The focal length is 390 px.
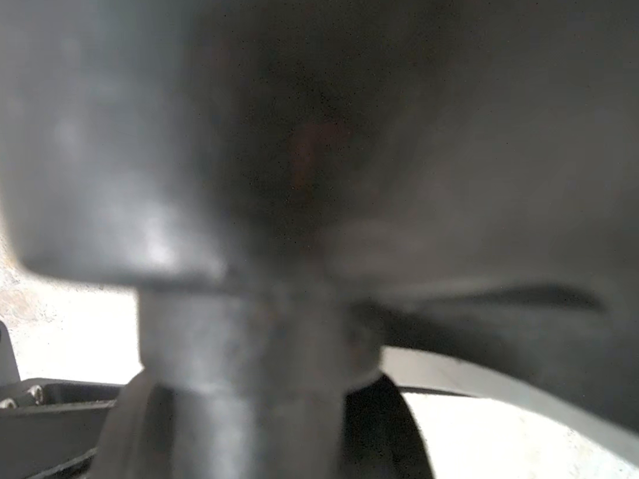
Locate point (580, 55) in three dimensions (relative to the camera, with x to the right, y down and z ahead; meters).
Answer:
(0.019, -0.013, 0.036)

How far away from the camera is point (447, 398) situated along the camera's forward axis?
0.253 meters

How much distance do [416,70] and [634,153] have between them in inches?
0.82

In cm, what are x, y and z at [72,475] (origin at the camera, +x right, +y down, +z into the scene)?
(-7.1, 6.4, 9.7)

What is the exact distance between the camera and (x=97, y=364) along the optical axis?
9.47 inches

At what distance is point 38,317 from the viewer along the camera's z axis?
0.237m

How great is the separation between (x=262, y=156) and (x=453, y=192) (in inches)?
0.68

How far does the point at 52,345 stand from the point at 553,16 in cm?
29.9

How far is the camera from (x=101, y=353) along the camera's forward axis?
24.0cm

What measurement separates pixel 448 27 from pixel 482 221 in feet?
0.052

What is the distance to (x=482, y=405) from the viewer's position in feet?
0.832

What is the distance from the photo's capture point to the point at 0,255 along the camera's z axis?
23.4 centimetres

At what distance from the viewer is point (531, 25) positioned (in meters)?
0.034

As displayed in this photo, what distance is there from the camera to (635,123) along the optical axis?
0.039 metres

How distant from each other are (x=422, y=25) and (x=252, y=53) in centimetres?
1.3

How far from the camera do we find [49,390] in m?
0.118

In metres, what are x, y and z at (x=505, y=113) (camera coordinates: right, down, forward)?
(0.014, -0.009, 0.037)

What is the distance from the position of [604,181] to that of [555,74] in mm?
11
